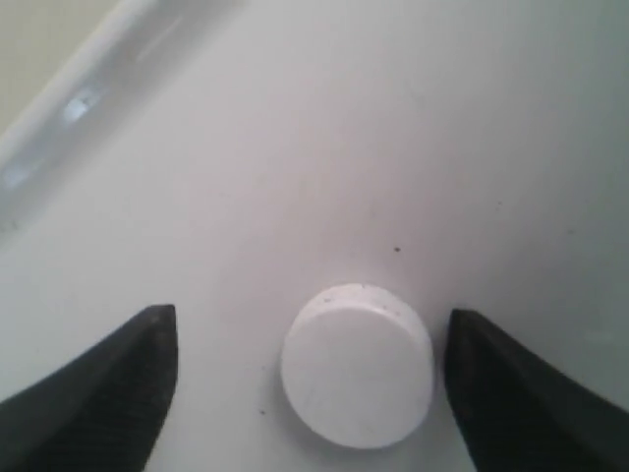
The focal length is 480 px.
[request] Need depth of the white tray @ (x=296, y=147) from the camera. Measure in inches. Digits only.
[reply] 5.2
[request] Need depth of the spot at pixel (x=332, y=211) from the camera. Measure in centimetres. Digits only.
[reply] 13.4
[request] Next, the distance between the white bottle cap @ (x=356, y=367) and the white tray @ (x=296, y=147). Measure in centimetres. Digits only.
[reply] 6.1
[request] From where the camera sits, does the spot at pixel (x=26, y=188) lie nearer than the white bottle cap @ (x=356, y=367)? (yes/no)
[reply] No
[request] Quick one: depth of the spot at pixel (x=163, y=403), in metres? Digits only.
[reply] 0.110
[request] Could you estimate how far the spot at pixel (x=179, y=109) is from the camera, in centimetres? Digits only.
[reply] 13.7
